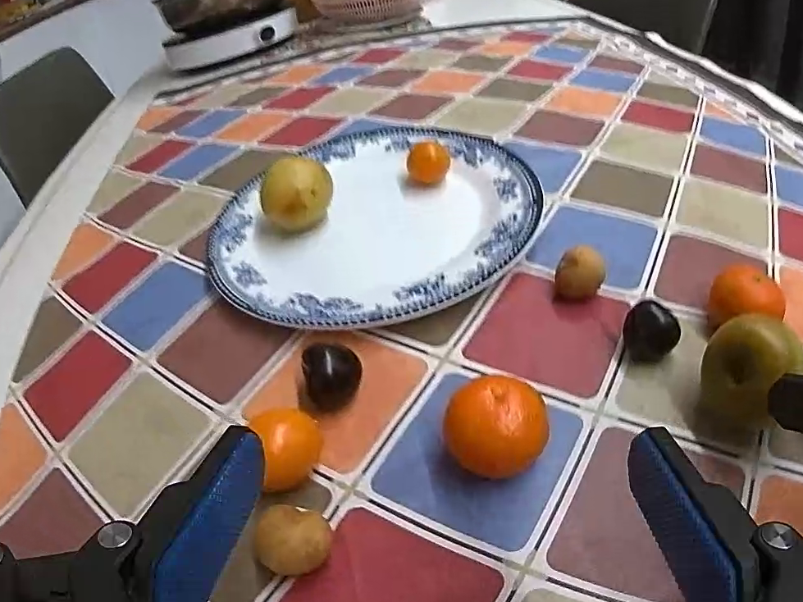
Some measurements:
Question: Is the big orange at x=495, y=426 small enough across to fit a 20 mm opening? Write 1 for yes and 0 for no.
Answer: 0

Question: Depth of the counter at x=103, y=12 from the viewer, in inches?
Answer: It's about 54.2 in away.

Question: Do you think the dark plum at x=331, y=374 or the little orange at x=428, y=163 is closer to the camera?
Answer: The dark plum is nearer the lens.

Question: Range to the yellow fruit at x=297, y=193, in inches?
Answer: 11.5 in from the camera.

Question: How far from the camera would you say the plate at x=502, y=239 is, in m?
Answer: I'd estimate 0.280 m.

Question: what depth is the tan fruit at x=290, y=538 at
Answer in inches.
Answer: Estimated at 6.0 in.

